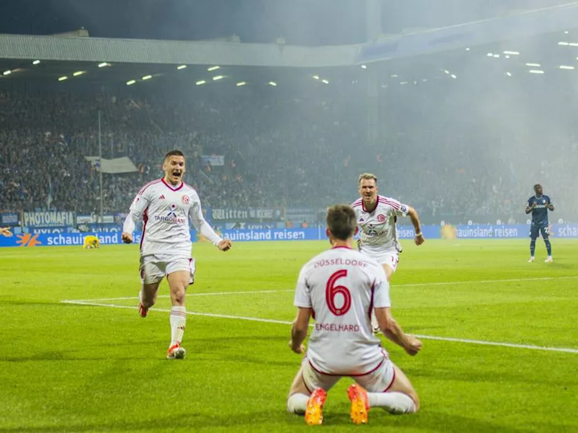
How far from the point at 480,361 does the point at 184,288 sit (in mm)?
3717

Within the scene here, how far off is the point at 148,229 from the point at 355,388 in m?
5.50

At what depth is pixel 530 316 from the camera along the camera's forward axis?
13794 millimetres

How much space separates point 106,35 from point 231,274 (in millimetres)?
40394

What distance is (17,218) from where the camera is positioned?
2144 inches

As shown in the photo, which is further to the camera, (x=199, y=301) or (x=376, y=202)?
(x=199, y=301)

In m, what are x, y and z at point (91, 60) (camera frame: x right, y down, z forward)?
(-11.50, -9.10, 57.09)

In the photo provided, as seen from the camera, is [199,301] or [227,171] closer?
[199,301]

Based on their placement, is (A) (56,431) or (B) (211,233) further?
(B) (211,233)

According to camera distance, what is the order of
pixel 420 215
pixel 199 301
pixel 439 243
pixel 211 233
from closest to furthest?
pixel 211 233, pixel 199 301, pixel 439 243, pixel 420 215

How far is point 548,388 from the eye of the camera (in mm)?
7955

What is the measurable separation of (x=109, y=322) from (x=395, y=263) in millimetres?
4306

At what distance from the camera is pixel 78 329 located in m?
13.5

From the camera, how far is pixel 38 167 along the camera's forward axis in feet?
194

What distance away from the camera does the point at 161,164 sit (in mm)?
62873

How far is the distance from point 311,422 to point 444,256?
93.8ft

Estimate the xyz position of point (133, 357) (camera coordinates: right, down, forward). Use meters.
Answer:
(-1.69, 1.54, 10.65)

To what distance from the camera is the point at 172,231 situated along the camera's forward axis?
38.1 ft

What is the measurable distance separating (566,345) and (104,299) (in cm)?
1037

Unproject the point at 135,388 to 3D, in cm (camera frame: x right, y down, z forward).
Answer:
(-135, 152, 860)

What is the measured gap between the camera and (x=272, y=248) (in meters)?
44.6

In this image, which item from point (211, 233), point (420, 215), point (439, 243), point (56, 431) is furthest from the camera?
point (420, 215)

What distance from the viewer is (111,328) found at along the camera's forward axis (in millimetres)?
13517
